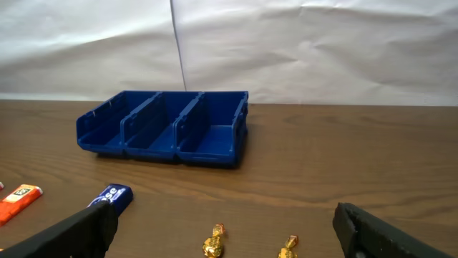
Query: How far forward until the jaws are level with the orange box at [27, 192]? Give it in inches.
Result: 7.5
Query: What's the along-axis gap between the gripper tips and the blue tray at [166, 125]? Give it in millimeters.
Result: 387
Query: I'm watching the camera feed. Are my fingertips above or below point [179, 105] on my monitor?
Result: below
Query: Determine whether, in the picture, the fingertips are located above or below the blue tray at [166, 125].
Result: below
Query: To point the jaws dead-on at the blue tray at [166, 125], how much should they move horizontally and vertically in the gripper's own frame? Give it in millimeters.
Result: left: 144 / down: 162
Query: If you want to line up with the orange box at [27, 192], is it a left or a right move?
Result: left
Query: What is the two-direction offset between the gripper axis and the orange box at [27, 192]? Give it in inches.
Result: left: 12.2 / down: 7.0
